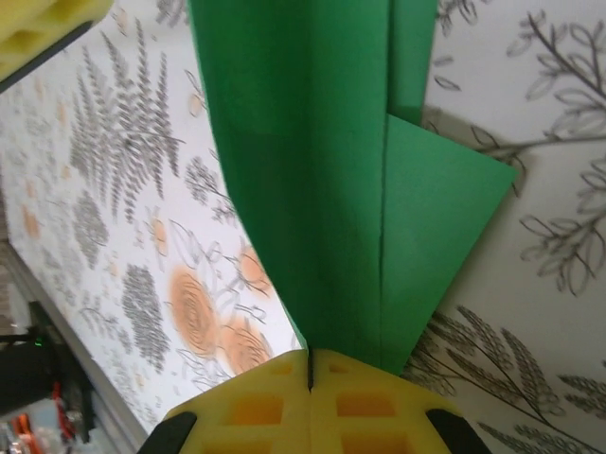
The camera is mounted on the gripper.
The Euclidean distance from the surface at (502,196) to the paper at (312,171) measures 4.7 cm.
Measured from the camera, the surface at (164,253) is 17.7 cm away.
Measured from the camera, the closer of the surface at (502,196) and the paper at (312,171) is the surface at (502,196).
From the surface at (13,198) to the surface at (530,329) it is 55.9 cm.
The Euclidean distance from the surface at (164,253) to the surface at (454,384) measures 14.1 cm.
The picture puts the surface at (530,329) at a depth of 7.0 cm.
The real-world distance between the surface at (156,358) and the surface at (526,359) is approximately 19.1 cm.
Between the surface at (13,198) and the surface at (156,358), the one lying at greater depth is the surface at (13,198).
